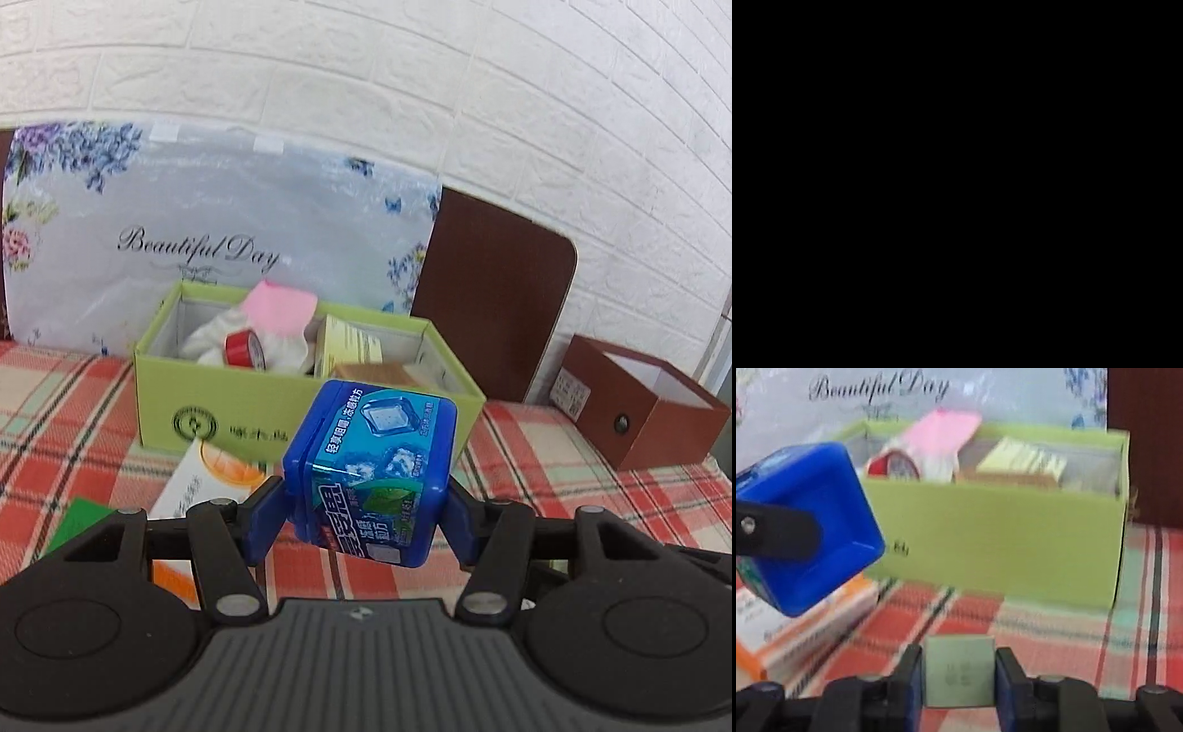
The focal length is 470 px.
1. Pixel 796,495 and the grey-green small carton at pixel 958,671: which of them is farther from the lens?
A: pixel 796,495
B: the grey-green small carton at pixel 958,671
A
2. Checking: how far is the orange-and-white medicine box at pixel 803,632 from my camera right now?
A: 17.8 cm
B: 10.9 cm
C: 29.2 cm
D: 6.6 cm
C
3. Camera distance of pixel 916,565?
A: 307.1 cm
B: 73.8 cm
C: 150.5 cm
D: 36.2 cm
D
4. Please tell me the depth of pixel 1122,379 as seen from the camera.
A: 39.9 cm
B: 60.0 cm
A
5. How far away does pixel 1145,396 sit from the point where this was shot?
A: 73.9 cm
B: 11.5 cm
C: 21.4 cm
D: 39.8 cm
D
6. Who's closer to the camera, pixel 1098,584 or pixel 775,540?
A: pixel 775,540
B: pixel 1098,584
A
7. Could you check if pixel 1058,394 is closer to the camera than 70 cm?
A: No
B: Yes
B
